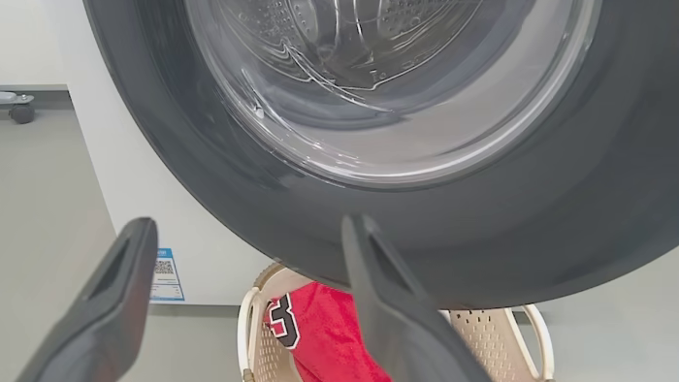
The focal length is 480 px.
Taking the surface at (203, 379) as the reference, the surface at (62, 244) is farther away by 0.096 m.
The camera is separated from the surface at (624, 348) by 0.745 m.
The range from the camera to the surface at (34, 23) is 0.891 m.
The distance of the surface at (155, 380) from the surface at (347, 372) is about 0.227 m.
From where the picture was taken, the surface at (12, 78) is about 0.964 m away.
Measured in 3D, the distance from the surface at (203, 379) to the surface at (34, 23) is 0.832 m.
